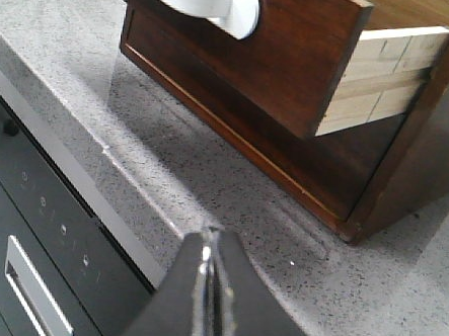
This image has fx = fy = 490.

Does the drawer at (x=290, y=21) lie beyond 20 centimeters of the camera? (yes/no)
Yes
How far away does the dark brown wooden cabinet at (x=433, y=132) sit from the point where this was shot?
36.1 centimeters
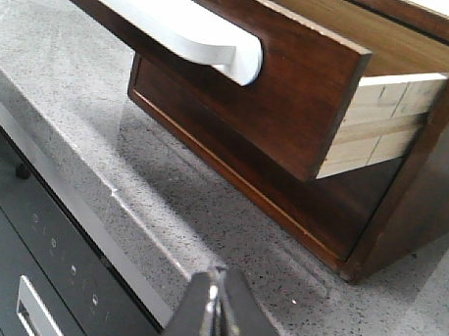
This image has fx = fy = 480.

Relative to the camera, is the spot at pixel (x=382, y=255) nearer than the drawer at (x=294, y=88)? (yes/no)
No
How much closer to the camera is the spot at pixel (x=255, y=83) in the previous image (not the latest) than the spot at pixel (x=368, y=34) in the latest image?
7.3 centimeters
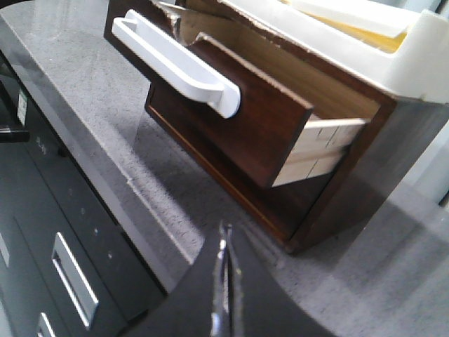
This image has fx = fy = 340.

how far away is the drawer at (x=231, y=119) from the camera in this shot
29.8 centimeters
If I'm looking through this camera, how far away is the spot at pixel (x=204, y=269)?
8.7 centimeters
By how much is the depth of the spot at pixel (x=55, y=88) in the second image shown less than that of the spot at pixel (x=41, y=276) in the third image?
14.7 centimeters
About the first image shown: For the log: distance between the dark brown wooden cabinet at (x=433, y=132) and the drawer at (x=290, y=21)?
16.0 centimeters
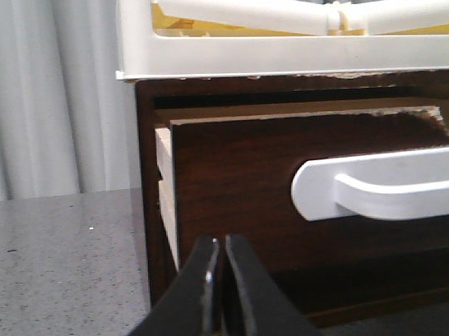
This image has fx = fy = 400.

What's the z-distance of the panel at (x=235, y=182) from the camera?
18.8 centimeters
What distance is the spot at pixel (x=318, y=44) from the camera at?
30.5 centimeters
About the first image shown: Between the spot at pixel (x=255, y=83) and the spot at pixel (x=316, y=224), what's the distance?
16.3 centimeters
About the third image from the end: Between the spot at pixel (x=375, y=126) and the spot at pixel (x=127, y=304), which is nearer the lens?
The spot at pixel (x=375, y=126)
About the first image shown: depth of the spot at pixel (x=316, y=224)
41.0 centimeters
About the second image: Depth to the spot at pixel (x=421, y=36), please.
33.1 centimeters
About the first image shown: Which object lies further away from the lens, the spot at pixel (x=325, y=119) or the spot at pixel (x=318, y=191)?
The spot at pixel (x=318, y=191)
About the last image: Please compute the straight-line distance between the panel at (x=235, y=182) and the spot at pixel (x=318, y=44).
16.8 centimeters
